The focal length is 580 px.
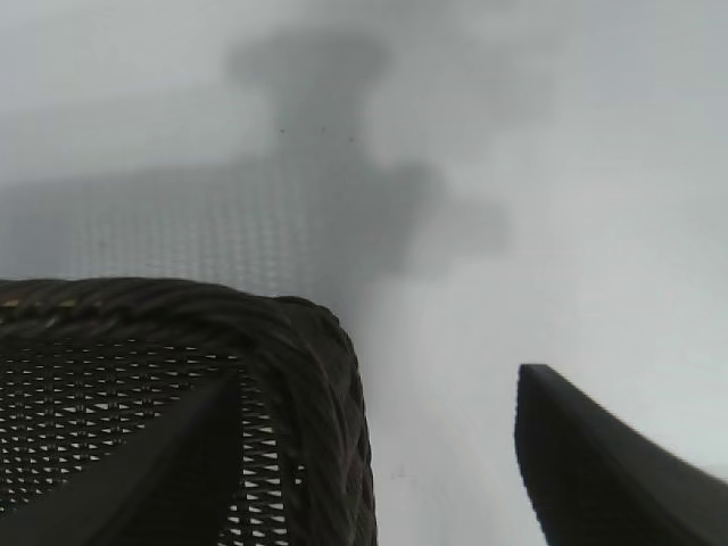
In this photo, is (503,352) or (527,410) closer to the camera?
(527,410)

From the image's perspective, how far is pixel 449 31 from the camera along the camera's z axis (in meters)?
0.347

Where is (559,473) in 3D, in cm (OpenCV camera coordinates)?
(3.2, 3.6, 9.9)

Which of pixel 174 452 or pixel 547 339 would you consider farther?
pixel 547 339

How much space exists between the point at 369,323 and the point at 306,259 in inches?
2.18

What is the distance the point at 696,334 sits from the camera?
0.292m

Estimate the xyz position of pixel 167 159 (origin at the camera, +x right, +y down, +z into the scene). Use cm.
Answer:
(-13.3, -6.7, 39.1)

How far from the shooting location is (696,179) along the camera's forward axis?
29.9cm

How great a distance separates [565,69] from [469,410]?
0.639 ft

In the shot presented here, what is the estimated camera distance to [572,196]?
1.034 feet

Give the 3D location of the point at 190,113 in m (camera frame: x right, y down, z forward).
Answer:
(-0.118, -0.098, 0.390)

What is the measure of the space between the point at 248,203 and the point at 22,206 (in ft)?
0.597

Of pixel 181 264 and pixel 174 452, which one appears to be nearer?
pixel 174 452

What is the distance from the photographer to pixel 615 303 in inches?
11.97

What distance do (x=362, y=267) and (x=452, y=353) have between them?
7.2 centimetres

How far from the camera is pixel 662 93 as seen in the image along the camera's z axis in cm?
30.8

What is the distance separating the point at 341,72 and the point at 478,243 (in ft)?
0.453

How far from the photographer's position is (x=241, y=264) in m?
0.367

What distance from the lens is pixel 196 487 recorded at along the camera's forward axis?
0.105 meters

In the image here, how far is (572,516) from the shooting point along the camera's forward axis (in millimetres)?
94

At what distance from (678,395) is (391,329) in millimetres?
149
